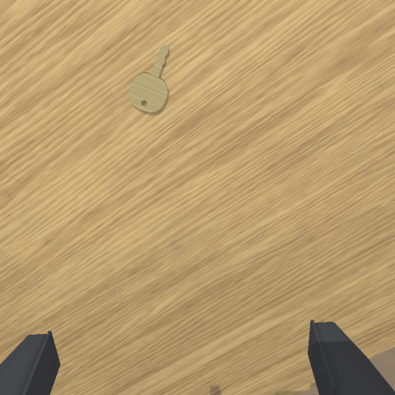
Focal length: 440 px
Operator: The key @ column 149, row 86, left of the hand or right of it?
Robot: left
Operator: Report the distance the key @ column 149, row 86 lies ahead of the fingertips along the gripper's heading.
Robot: about 20.0 cm
